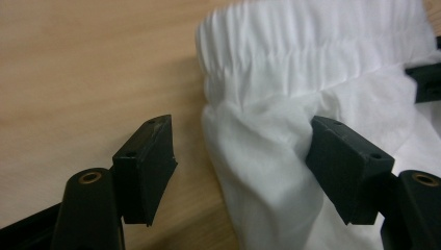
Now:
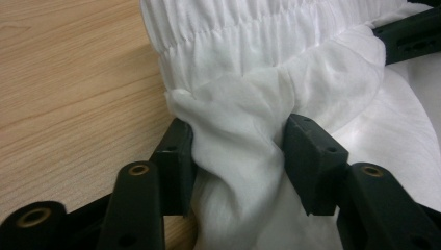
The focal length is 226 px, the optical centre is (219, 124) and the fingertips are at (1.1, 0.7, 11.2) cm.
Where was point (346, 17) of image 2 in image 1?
[382, 56]
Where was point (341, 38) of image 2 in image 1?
[378, 73]
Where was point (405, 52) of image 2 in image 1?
[432, 95]
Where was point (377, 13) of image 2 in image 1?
[409, 55]
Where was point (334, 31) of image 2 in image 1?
[372, 67]
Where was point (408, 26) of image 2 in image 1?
[437, 71]
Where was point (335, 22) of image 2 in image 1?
[373, 59]
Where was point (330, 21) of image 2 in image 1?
[369, 57]
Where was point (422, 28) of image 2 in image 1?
out of view
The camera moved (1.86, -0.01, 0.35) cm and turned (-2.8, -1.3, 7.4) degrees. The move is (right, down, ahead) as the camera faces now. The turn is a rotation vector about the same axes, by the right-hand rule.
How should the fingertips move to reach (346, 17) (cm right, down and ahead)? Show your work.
Same point in image 1: (382, 56)
Lens distortion: small
With the camera's turn undone = (382, 56) rotated by (2.8, 1.3, -7.4) degrees = (382, 21)
Disparity in x = 382 − 346 = 36 px
Pixels from centre = 382 − 219 = 163 px
Depth = (focal length × move right − pixels from centre × move ahead) / disparity = (226 × 1.86 − 163 × 0.35) / 36 = (420.36 − 57.05) / 36 = 363.31 / 36 = 10.1 cm
Right of the camera ≈ 5.8 cm
Down from the camera ≈ -4.9 cm
Offset = (right, down, depth) − fingertips = (5.8, -4.9, 10.1) − (1.1, 0.7, 11.2) = (4.7, -5.6, -1.1) cm
Between the fingers? no
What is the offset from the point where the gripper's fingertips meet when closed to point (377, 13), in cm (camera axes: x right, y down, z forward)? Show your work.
Same point in image 1: (409, 55)
Lens distortion: small
With the camera's turn undone = (409, 55) rotated by (2.8, 1.3, -7.4) degrees = (410, 16)
Disparity in x = 410 − 377 = 33 px
Pixels from centre = 410 − 219 = 191 px
Depth = (focal length × move right − pixels from centre × move ahead) / disparity = (226 × 1.86 − 191 × 0.35) / 33 = (420.36 − 66.85) / 33 = 353.51 / 33 = 10.7 cm
Right of the camera = (x − centre x) × depth / focal length = (377 − 219) × 10.7 / 226 = 7.5 cm
Down from the camera = (y − centre y) × depth / focal length = (13 − 124) × 10.7 / 226 = -5.3 cm
Offset = (right, down, depth) − fingertips = (7.5, -5.3, 10.7) − (1.1, 0.7, 11.2) = (6.4, -6.0, -0.5) cm
Between the fingers? no
